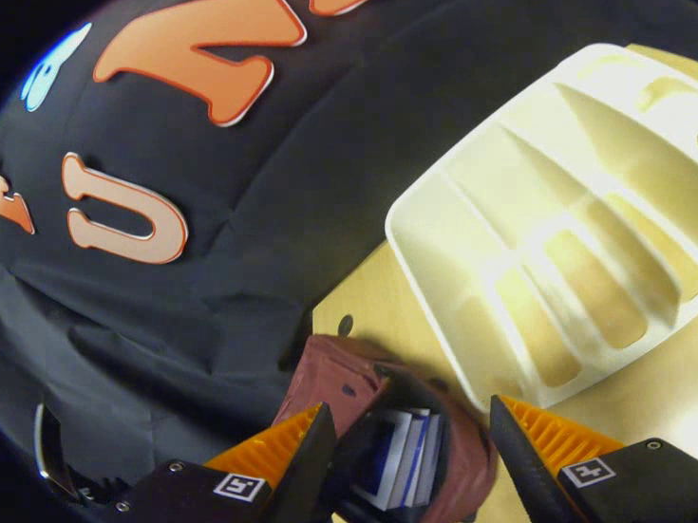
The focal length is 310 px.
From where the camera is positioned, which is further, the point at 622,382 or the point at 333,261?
the point at 333,261

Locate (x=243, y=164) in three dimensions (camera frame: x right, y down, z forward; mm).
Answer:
(-163, -165, 424)

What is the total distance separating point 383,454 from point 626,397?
0.874 feet

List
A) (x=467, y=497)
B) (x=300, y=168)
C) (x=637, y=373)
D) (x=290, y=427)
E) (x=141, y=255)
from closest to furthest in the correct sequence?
(x=290, y=427), (x=637, y=373), (x=467, y=497), (x=300, y=168), (x=141, y=255)

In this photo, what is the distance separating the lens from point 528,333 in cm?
29.3

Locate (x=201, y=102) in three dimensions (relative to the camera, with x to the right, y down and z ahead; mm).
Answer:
(-207, -240, 325)

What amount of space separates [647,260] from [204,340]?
906 mm

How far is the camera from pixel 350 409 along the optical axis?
0.367m

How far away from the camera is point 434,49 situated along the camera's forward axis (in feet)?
0.987

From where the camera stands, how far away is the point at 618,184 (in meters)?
0.245

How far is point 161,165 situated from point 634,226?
2.095 ft

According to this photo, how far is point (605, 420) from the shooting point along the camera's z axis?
0.577 feet

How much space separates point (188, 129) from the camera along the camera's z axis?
14.03 inches

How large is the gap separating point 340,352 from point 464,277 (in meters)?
0.209

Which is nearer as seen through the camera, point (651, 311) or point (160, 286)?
point (651, 311)

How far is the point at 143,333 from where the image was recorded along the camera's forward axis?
2.194 ft

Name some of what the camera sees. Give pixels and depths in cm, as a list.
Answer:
- schoolbag (357, 377): 37.9 cm
- cream bookshelf (594, 216): 26.9 cm

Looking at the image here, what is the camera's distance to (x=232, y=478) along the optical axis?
0.068 meters
